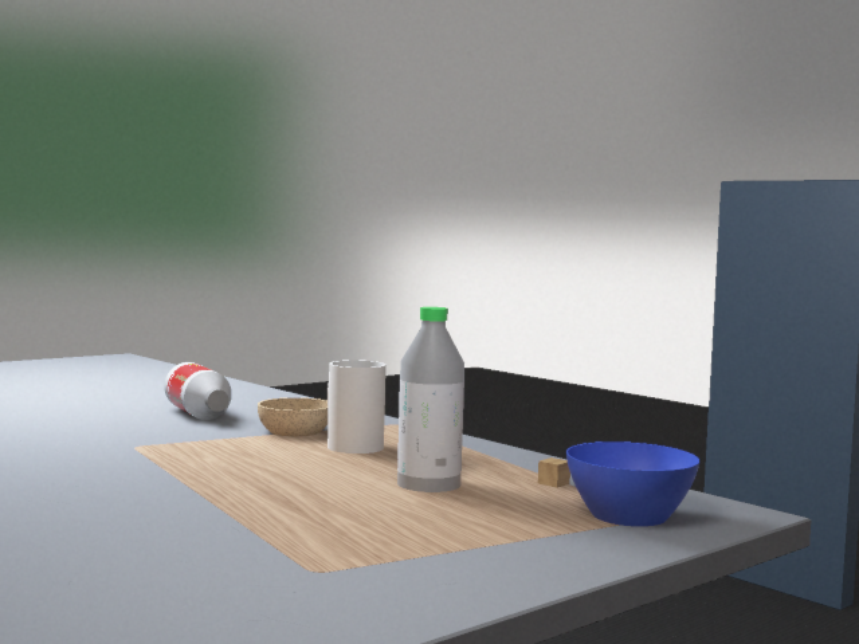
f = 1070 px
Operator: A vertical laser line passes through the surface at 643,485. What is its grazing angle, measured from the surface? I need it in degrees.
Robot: 17
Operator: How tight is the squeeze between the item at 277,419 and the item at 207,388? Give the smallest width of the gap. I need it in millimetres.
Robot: 52
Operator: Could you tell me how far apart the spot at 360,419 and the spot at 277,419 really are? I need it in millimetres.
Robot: 138
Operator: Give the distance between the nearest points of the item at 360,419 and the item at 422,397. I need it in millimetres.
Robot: 129
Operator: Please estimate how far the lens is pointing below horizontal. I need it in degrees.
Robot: 5
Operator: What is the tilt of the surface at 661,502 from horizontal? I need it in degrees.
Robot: 62
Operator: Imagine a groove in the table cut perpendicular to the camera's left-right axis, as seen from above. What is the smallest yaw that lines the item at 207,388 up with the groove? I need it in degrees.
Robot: 30
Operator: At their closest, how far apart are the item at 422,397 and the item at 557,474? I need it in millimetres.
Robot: 87
